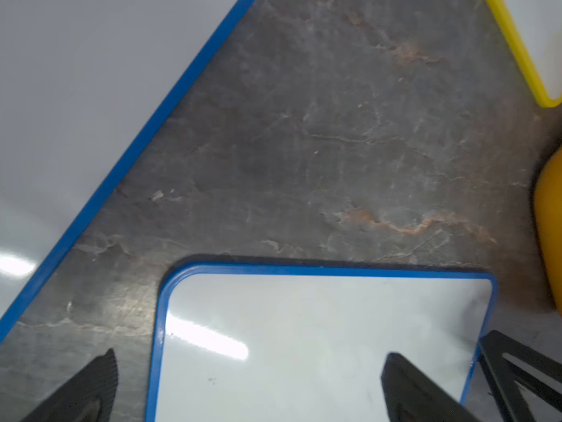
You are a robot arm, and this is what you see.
The whiteboard at pixel (274, 340) sits on which side of the fingers, left or right?
Answer: From what I can see, right.
How much approach distance remains between the fingertips and the whiteboard at pixel (274, 340)?
Answer: Approx. 6.0 cm.
